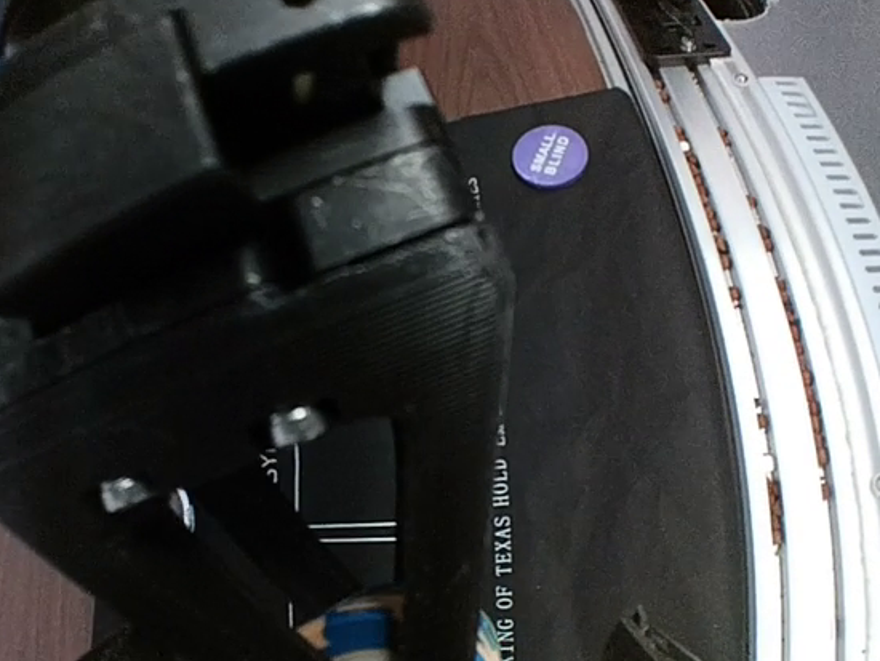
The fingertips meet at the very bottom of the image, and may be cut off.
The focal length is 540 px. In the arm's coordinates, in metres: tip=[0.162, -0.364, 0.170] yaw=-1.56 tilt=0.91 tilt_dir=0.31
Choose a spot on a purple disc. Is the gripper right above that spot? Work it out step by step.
Purple disc: at (551, 154)
Going straight down, the gripper lands at: (388, 655)
Gap right in the picture ≈ 0.053 m
Gap up in the picture ≈ 0.262 m
Picture right, in the arm's axes = (cos(yaw), sin(yaw)) = (cos(-1.56), sin(-1.56)) = (0.011, -1.000)
Picture up, in the arm's axes = (-sin(yaw), cos(yaw)) = (1.000, 0.011)
Move = gap right × picture right + gap up × picture up = 0.053 × (0.011, -1.000) + 0.262 × (1.000, 0.011) = (0.263, -0.050) m
Goal = tip + move = (0.162, -0.364) + (0.263, -0.050) = (0.425, -0.414) m
Distance to move = √(0.263² + (-0.050)²) = 0.268 m
Lined up (within 0.02 m)? 0.268 ≥ 0.02, so no
